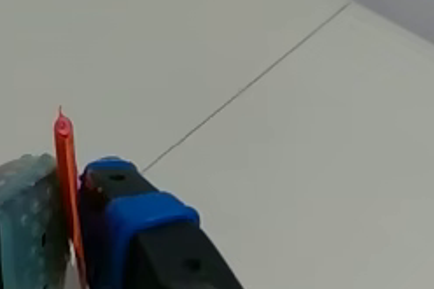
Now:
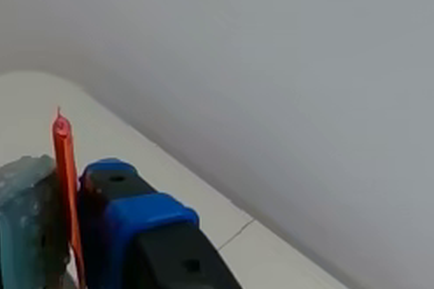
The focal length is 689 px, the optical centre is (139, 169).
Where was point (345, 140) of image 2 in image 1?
out of view
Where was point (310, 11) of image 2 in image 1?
out of view
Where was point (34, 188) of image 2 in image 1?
on the gripper
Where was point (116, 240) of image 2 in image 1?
on the gripper
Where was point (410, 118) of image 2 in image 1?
out of view
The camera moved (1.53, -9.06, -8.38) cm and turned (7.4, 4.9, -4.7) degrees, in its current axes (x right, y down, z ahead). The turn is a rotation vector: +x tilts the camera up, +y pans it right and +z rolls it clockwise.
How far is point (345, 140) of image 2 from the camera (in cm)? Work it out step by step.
In image 1: out of view, so can't triangulate
Estimated depth ≈ 62.2 cm
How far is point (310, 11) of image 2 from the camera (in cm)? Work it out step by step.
In image 1: out of view, so can't triangulate
Estimated depth ≈ 59.1 cm
